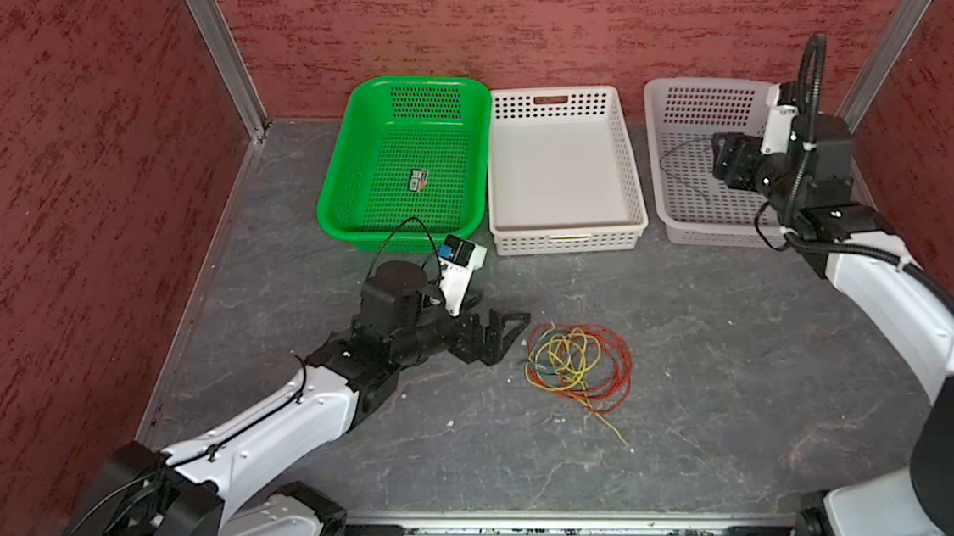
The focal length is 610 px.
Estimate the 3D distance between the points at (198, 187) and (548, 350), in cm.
66.9
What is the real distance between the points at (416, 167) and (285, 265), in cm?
29.2
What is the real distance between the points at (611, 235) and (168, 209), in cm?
71.2
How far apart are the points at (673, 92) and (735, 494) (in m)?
0.703
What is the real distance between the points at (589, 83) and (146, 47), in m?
0.755
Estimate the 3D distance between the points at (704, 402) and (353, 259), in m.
0.601
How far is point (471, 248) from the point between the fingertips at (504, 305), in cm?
12.3
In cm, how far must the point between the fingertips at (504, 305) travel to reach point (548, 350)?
12.9
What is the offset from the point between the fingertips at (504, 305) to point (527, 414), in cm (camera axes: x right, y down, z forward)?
3.1, 16.1, 3.4
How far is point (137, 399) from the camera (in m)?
0.921
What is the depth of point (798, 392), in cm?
90.6
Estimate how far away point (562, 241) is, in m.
1.018
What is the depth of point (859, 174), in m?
1.242
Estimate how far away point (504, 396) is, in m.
0.889
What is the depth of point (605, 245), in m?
1.038
